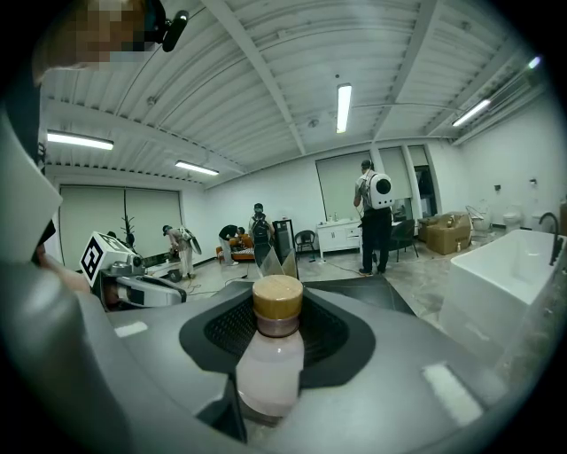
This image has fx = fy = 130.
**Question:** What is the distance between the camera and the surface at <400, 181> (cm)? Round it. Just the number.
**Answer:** 279

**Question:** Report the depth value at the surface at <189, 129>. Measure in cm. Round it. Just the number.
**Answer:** 171

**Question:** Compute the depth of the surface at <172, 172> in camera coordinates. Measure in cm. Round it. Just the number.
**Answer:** 297

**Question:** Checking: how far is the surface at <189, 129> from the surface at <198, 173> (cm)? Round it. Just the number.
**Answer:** 208

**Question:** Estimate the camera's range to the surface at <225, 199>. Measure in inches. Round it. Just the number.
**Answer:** 168

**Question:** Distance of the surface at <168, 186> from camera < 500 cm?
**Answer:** yep

